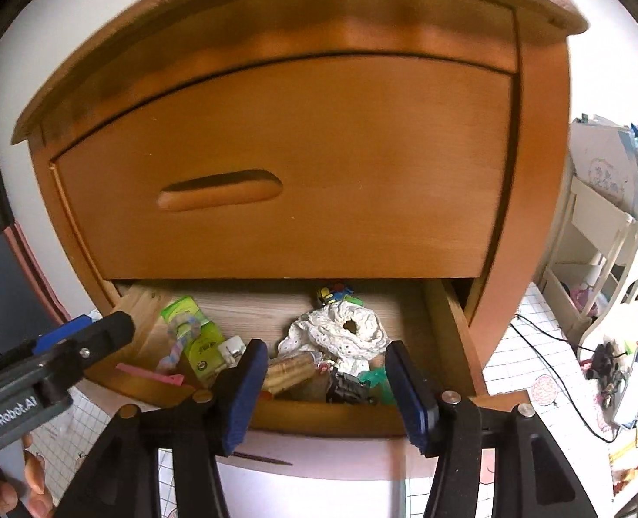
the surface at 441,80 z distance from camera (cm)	11.0
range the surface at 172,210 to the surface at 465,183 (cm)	20.0
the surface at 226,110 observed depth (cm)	13.3
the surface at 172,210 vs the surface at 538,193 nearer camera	surface at 538,193
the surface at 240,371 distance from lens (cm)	9.0
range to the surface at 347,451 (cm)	11.3
